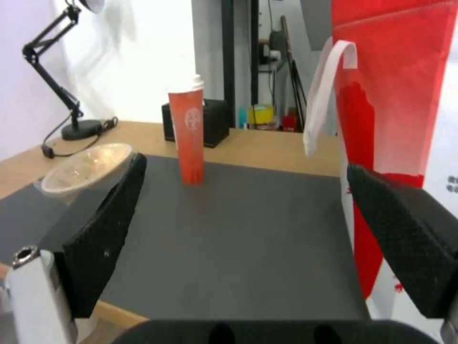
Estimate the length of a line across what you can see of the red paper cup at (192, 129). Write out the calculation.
Actual size ≈ 6.7 cm
Opposite edges: (173, 130), (203, 129)
Size in pixels = √((203 − 173)² + (130 − 129)²) = 30 px
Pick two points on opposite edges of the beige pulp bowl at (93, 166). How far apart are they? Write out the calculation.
Actual size ≈ 20.3 cm
Opposite edges: (44, 193), (131, 147)
Size in pixels = √((131 − 44)² + (193 − 147)²) = 98 px
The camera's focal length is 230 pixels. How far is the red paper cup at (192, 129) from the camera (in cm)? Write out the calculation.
Depth = focal length × actual size / size in pixels = 230 × 6.7 / 30 = 51.4 cm
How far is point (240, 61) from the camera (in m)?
1.251
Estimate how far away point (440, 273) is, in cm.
7.0
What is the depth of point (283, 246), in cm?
39.3
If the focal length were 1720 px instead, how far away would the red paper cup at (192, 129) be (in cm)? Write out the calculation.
Depth = focal length × actual size / size in pixels = 1720 × 6.7 / 30 = 384.1 cm
